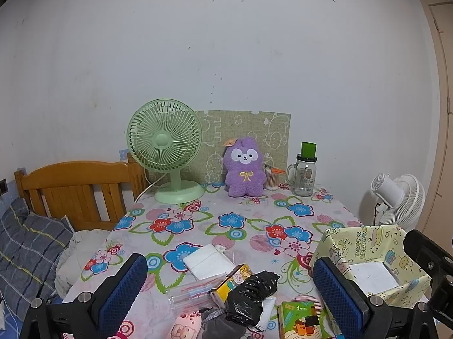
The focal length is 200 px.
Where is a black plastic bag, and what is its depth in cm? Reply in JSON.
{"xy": [244, 309], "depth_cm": 22.3}
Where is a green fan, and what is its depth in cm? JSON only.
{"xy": [164, 130], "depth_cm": 48.8}
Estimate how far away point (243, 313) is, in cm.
21.8
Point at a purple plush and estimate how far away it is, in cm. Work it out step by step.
Position in the image: (245, 177)
Endpoints: (227, 169), (262, 165)
Size in the image = √((262 − 227)² + (169 − 165)²) = 35 px
Physical size ≈ 12.2 cm
Depth = focal length × physical size / size in the image = 200 × 12.2 / 35 = 69.7 cm
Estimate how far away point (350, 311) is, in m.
0.062
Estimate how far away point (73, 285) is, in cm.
27.8
